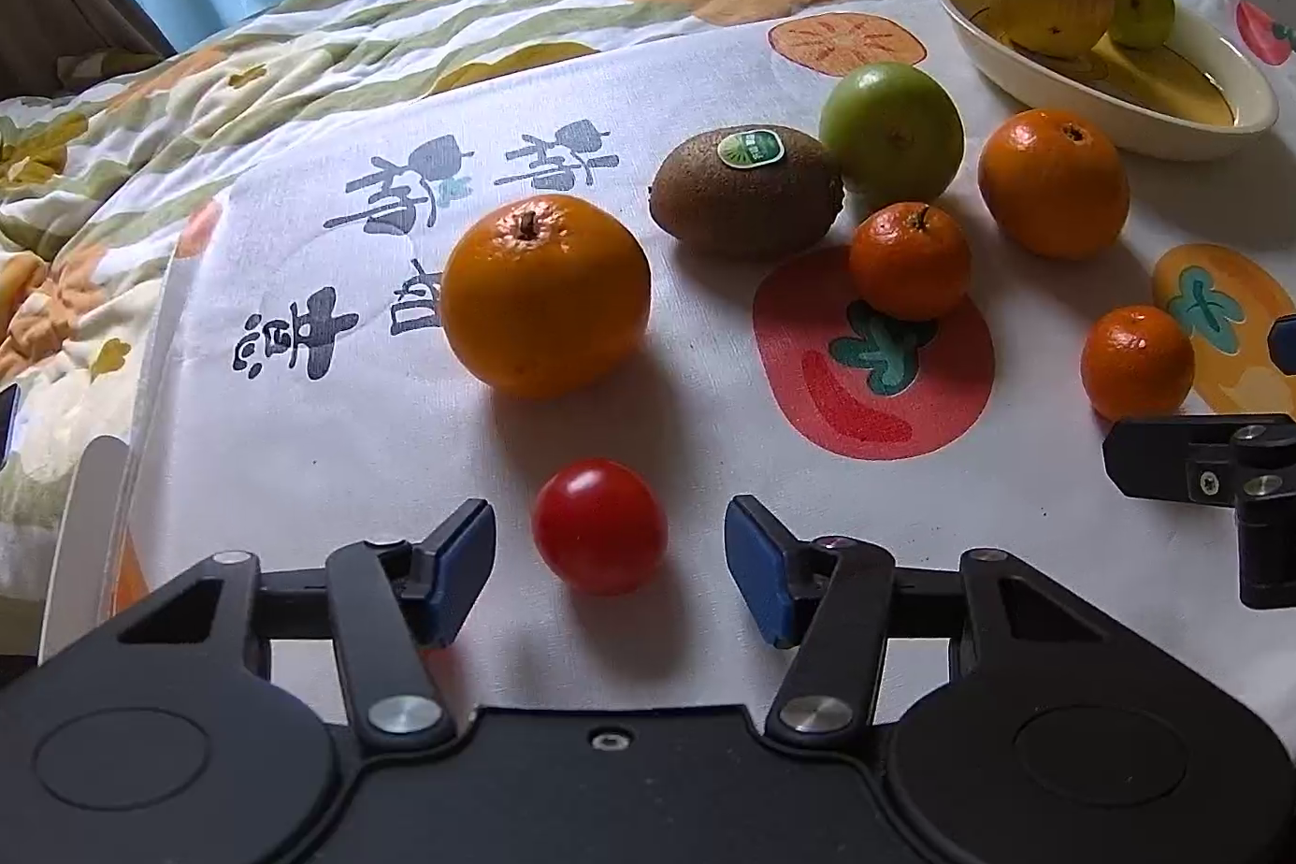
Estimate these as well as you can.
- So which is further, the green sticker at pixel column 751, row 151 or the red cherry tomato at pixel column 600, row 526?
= green sticker
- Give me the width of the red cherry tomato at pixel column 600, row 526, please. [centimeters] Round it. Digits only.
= 3
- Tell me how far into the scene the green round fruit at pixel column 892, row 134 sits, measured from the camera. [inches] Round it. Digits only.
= 8
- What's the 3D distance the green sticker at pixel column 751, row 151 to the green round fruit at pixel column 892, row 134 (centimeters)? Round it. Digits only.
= 5
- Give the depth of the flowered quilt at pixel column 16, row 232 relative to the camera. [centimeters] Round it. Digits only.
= 70
